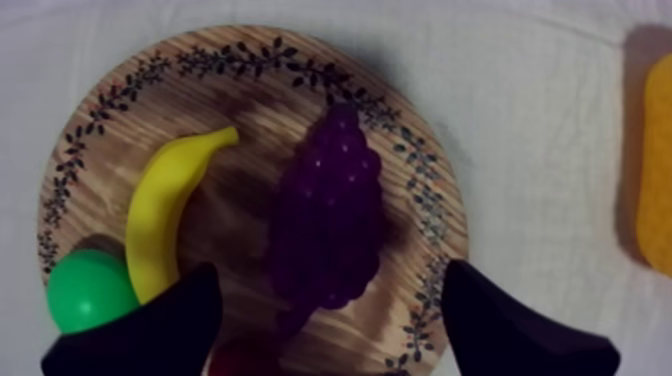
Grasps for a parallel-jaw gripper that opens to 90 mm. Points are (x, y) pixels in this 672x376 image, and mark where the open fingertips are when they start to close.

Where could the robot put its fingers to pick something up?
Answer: [[256, 212], [398, 229]]

